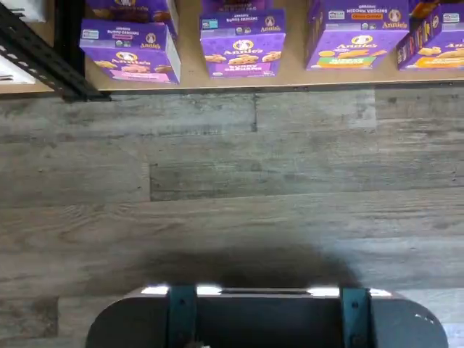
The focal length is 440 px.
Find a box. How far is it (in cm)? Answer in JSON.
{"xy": [133, 51], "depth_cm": 71.1}
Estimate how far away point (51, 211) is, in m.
0.956
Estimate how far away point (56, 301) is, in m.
0.938
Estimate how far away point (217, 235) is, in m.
0.946
